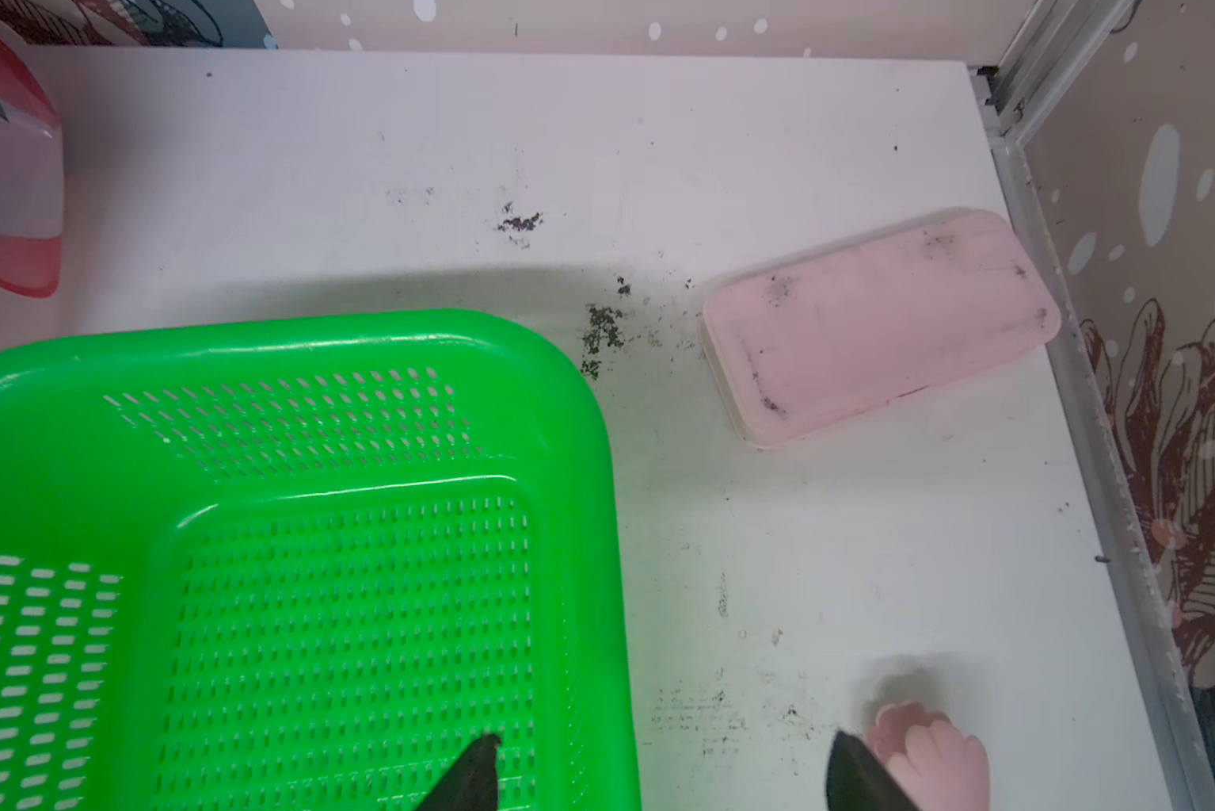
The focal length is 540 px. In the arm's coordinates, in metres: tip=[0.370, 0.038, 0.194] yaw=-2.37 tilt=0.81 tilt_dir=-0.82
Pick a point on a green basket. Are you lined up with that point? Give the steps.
Green basket: pixel (239, 403)
Going straight down, the gripper lands at: (653, 698)
Error right in the picture ≈ -0.176 m
Error up in the picture ≈ 0.112 m
Picture right, in the arm's axes = (cos(yaw), sin(yaw)) = (cos(-2.37), sin(-2.37)) = (-0.717, -0.697)
Picture up, in the arm's axes = (-sin(yaw), cos(yaw)) = (0.697, -0.717)
Move = error right · picture right + error up · picture up = -0.176 · (-0.717, -0.697) + 0.112 · (0.697, -0.717) = (0.204, 0.042) m
Target = tip + move = (0.370, 0.038) + (0.204, 0.042) = (0.574, 0.080) m
Length of the move = √(0.204² + 0.042²) = 0.208 m
Lined up (within 0.02 m)? 0.208 ≥ 0.02, so no
